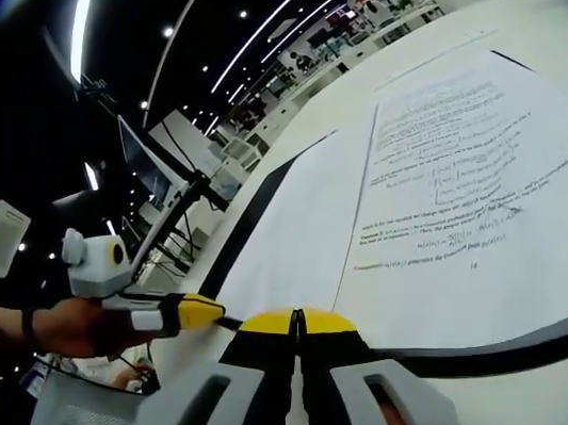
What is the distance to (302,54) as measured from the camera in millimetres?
4697

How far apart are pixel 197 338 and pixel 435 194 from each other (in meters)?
0.28

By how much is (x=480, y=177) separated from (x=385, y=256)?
2.78 inches

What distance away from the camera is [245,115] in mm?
4943

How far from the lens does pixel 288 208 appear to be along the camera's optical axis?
270mm

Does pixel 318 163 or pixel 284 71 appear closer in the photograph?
pixel 318 163

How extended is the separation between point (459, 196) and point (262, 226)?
23.9 centimetres

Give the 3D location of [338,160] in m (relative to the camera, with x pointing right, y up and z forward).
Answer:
(0.062, 0.060, 0.249)

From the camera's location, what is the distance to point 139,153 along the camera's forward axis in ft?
1.56

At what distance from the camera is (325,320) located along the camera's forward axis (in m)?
0.09

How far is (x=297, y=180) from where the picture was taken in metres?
0.31

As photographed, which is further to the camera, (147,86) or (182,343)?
(147,86)

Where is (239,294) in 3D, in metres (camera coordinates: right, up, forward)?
(-0.046, -0.084, 0.217)

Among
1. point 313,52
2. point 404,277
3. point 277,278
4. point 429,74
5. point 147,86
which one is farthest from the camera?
point 313,52

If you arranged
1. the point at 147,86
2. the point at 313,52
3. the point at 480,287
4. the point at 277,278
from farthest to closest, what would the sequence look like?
the point at 313,52, the point at 147,86, the point at 277,278, the point at 480,287

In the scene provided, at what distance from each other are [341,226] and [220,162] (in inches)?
169.99

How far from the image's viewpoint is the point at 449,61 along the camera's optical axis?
206mm

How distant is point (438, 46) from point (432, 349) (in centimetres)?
50.6

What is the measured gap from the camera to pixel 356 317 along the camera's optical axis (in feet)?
0.32

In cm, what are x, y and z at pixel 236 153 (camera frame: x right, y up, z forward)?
(-73.5, 89.2, 330.7)

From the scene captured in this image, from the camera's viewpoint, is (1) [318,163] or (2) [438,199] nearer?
(2) [438,199]

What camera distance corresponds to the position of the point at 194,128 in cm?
443.6
